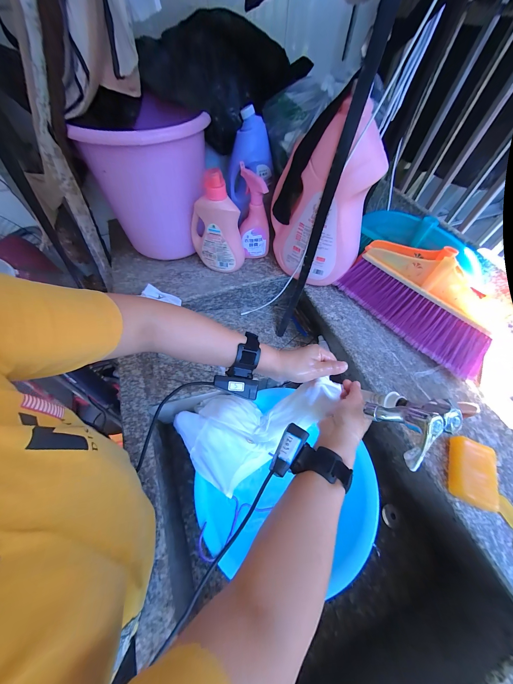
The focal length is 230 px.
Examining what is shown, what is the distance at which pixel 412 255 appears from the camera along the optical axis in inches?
20.01

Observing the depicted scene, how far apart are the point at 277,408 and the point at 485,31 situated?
0.873m

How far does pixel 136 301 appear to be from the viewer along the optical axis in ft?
0.960

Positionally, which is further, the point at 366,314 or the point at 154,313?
the point at 366,314

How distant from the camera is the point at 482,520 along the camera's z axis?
0.365 metres

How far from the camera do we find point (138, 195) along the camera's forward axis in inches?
21.87

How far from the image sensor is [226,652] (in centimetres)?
16.5

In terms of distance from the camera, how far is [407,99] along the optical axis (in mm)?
389

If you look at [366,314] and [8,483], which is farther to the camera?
[366,314]

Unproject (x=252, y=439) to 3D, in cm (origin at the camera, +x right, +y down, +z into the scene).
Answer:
(-0.9, 23.1, 53.7)

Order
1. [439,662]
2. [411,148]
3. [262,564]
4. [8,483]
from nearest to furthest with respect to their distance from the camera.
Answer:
[8,483], [262,564], [439,662], [411,148]

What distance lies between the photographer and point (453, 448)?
41.0 cm

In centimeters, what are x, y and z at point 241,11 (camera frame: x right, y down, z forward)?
(-3.1, -68.3, 46.7)

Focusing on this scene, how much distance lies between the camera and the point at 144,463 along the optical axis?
15.40 inches

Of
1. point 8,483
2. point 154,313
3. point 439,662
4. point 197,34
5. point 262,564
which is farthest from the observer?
point 197,34

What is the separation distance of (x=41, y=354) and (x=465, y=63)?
3.066 ft

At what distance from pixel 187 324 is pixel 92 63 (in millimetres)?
502

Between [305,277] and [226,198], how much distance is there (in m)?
0.268

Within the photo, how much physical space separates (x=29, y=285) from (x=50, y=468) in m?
0.159

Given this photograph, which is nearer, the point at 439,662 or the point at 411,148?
the point at 439,662

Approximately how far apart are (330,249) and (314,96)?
0.349m

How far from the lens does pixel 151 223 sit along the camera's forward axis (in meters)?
0.654

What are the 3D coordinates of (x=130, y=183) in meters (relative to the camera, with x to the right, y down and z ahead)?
(-0.287, -0.362, 0.515)
